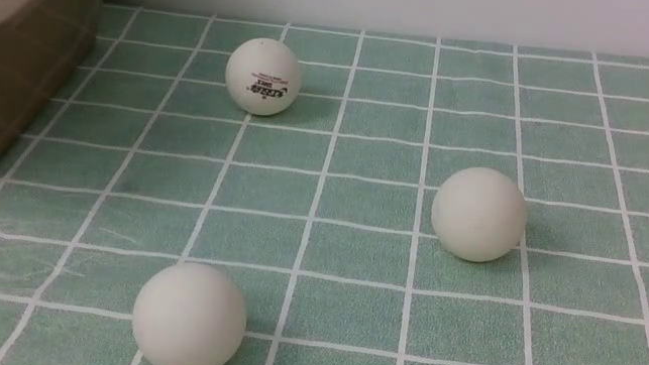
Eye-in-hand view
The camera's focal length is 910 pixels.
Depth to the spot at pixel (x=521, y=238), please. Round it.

The depth of the spot at pixel (x=521, y=238) is 42 centimetres.

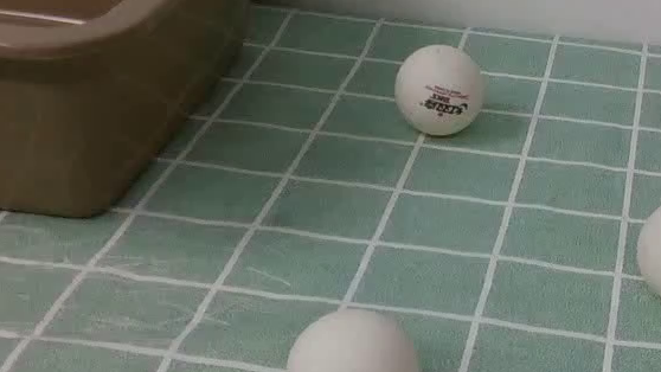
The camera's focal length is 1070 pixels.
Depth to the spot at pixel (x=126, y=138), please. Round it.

The depth of the spot at pixel (x=126, y=138) is 44 centimetres.

